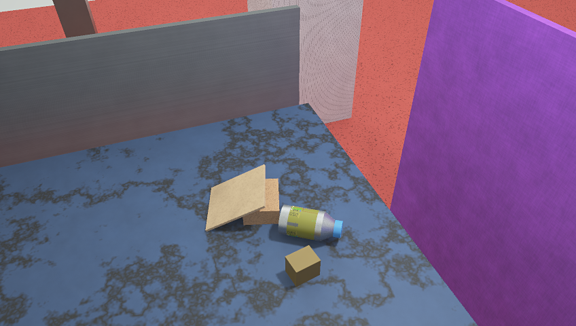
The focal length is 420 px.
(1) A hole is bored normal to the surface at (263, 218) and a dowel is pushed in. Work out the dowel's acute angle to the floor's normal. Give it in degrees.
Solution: 90
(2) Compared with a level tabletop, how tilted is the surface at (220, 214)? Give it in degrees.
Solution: 28
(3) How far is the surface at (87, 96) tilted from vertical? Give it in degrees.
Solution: 0
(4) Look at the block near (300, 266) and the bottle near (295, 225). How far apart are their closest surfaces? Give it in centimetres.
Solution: 3
